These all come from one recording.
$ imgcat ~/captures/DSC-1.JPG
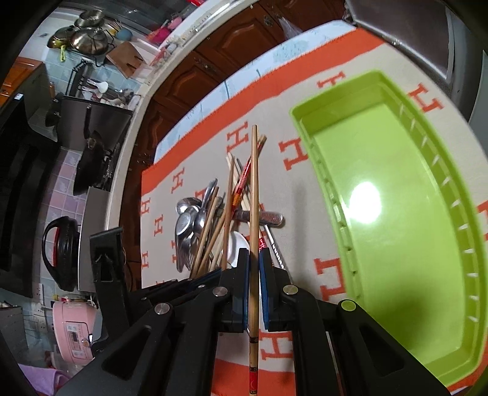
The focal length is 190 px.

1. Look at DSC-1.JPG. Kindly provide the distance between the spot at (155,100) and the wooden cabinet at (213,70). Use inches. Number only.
13.6
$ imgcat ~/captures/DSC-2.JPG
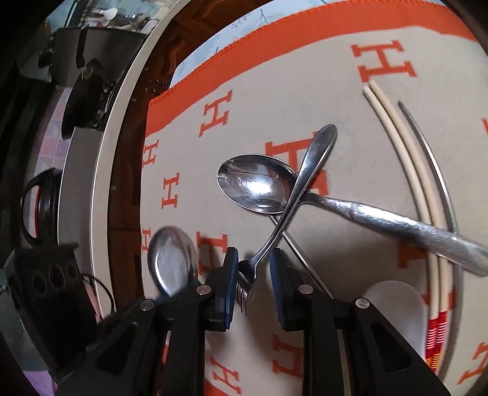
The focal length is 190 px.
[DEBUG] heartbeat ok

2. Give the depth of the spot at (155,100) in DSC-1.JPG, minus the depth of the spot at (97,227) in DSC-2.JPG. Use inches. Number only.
18.8
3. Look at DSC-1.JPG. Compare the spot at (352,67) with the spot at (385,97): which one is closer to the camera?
spot at (385,97)
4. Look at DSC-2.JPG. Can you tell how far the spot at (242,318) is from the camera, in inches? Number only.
5.6
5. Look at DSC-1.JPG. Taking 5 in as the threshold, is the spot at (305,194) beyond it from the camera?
yep
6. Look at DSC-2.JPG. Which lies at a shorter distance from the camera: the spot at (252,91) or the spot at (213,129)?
spot at (252,91)
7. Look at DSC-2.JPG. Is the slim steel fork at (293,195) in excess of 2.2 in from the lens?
yep
